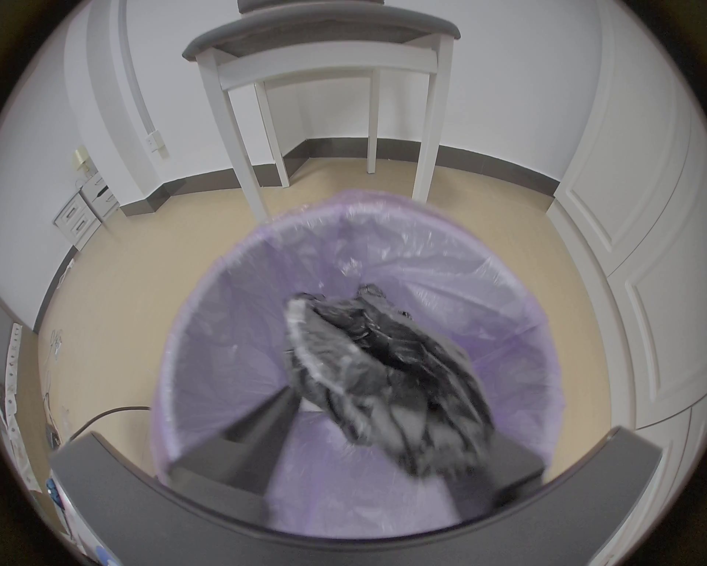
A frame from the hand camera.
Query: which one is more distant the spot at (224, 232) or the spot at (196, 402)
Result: Checking the spot at (224, 232) against the spot at (196, 402), the farther from the camera turns out to be the spot at (224, 232).
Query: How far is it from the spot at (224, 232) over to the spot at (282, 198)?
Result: The real-world distance between the spot at (224, 232) and the spot at (282, 198) is approximately 8.8 in.
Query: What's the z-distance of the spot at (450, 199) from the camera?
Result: By my estimate, the spot at (450, 199) is 22.2 in from the camera.
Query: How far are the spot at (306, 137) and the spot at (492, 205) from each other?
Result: Between the spot at (306, 137) and the spot at (492, 205), the distance is 32.2 in.
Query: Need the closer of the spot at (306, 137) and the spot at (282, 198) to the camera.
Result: The spot at (306, 137) and the spot at (282, 198) differ in depth, and the closer of them is the spot at (282, 198).
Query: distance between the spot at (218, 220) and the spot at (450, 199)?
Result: From the spot at (218, 220) to the spot at (450, 199) it is 31.1 in.
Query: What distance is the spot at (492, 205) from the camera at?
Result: The spot at (492, 205) has a depth from the camera of 21.6 in.
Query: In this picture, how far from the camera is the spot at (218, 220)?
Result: The camera sees the spot at (218, 220) at a depth of 21.9 in.
